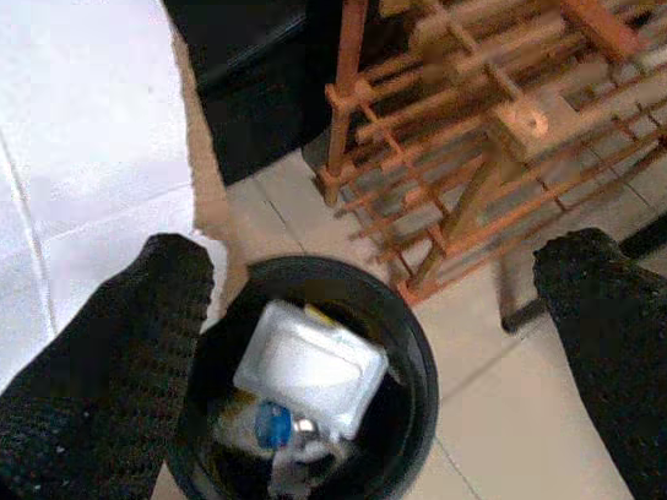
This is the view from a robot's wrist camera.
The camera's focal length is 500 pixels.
Does a 2 inches opening suffice to grasp the white container at 304,364 across its width? Yes or no?
No.

What's the overall length of the white container at 304,364?
Approximately 5.7 inches.

